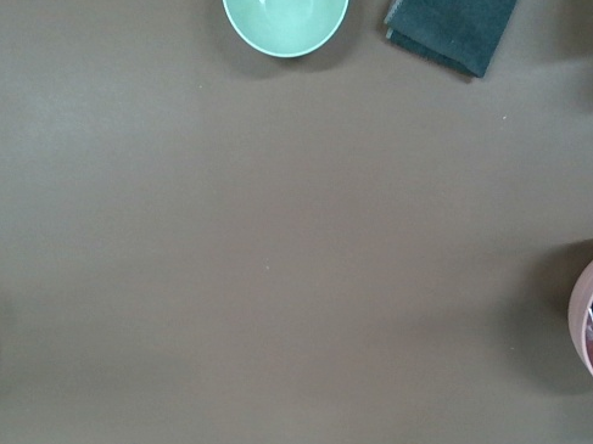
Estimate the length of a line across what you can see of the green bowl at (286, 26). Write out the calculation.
Actual size: about 10.4 cm
Edges: (233, 26), (339, 26)
Size in pixels = 339 - 233 = 106 px
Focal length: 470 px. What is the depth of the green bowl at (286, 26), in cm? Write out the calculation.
Depth = focal length * actual size / size in pixels = 470 * 10.4 / 106 = 46.1 cm
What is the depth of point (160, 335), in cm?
58.7
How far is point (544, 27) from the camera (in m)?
0.489
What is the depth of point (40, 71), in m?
0.505
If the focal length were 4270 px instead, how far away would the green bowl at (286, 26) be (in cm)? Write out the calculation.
Depth = focal length * actual size / size in pixels = 4270 * 10.4 / 106 = 418.9 cm
